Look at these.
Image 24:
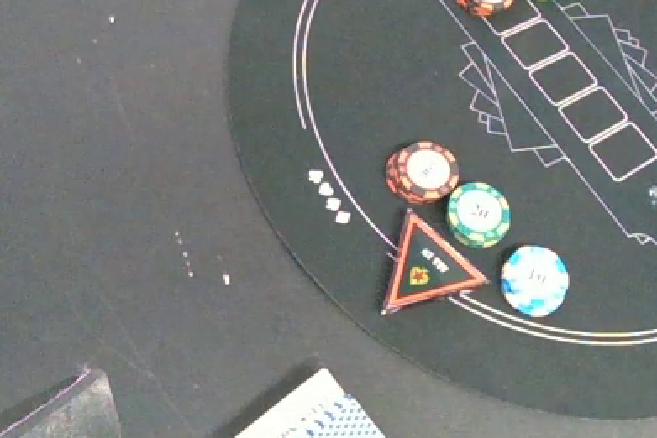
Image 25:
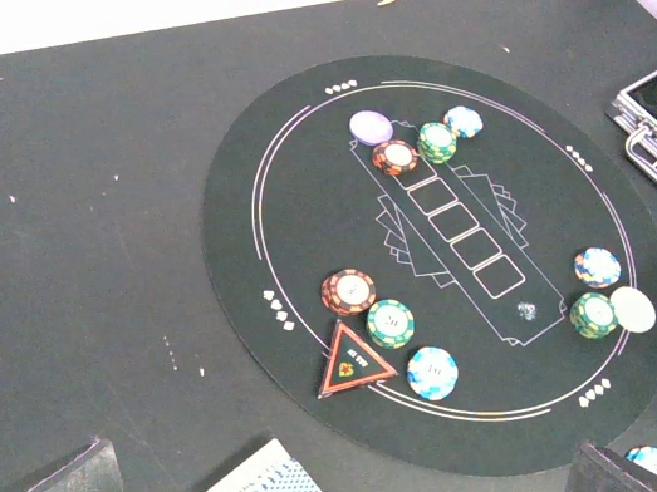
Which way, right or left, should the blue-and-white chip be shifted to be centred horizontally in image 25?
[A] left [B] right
[A] left
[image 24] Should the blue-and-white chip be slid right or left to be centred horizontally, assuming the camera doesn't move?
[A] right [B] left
[B] left
